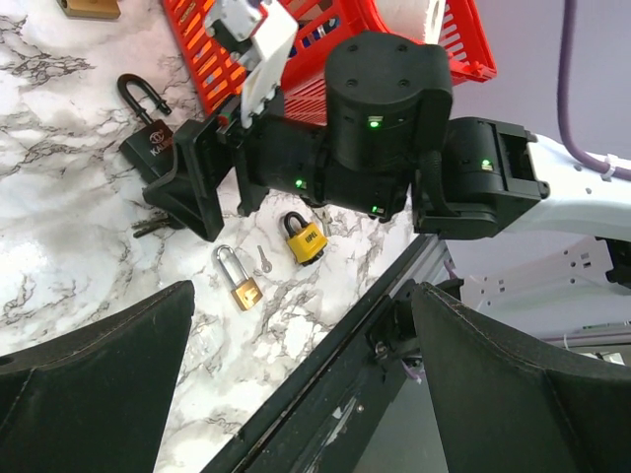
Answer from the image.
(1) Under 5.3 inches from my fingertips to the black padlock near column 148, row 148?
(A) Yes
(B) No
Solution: (B)
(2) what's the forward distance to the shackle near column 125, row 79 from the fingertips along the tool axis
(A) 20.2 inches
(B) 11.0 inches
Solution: (B)
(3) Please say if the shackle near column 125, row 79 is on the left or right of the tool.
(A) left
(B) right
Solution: (A)
